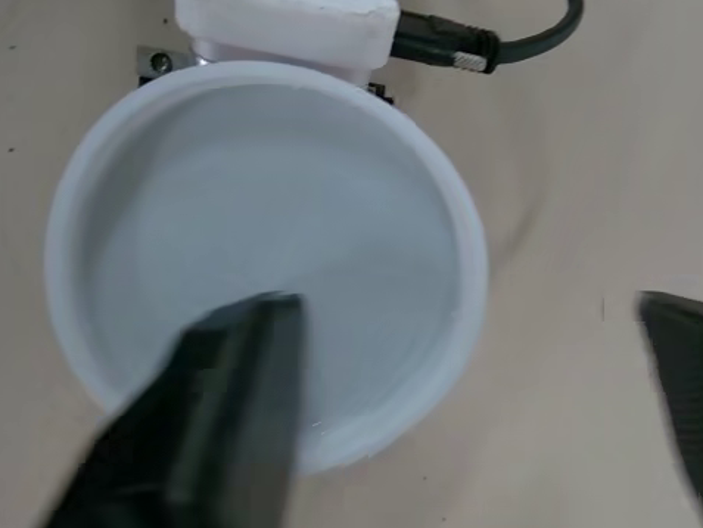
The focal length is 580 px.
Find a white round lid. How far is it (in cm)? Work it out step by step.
Pixel: (263, 252)
Opposite edges: (56, 195), (481, 324)
Span in pixels = sqrt((481 - 56)^2 + (324 - 195)^2) = 444 px
Real span: about 7.3 cm
Distance = focal length * real span / span in pixels = 580 * 7.3 / 444 = 9.5 cm
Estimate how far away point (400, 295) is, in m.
0.106
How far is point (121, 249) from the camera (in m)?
0.095
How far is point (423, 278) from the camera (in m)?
0.106
